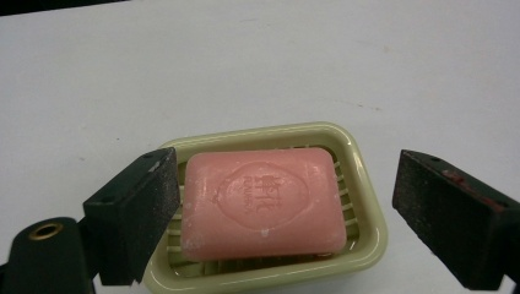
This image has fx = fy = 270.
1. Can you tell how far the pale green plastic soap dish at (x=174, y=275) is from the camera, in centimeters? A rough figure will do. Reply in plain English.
The pale green plastic soap dish at (x=174, y=275) has a depth from the camera of 13 cm.
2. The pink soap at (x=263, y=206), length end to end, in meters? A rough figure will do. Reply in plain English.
The real-world length of the pink soap at (x=263, y=206) comes to approximately 0.07 m.
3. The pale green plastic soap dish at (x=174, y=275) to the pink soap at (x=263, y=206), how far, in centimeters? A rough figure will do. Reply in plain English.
The vector from the pale green plastic soap dish at (x=174, y=275) to the pink soap at (x=263, y=206) has a length of 5 cm.
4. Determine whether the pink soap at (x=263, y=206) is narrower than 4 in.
yes
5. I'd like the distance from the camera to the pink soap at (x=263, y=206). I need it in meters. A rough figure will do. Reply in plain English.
Seen from the camera, the pink soap at (x=263, y=206) lies at a depth of 0.12 m.
